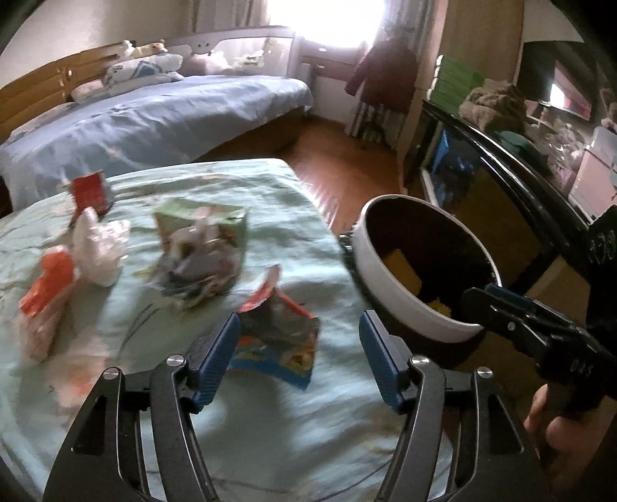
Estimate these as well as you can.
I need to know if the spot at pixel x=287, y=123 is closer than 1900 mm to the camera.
yes
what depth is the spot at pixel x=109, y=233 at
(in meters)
approx. 0.177 m
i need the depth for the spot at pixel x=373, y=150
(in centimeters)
approx. 206.4 cm
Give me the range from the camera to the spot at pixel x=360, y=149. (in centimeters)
approx. 201.1 cm
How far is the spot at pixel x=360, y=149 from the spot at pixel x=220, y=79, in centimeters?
approx. 137.8 cm
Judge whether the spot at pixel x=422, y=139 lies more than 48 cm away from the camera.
yes
